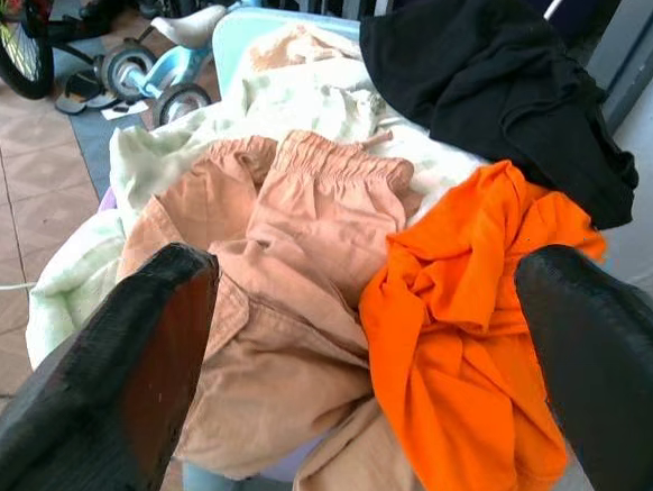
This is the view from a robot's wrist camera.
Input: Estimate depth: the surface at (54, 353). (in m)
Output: 0.062 metres
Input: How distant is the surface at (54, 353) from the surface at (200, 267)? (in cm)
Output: 3.2 centimetres
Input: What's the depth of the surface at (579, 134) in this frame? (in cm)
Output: 30.4 centimetres
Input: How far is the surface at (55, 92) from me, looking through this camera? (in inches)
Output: 54.1 inches
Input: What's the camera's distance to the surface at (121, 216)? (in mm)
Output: 290 millimetres
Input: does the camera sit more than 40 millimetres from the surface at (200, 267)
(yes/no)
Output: yes
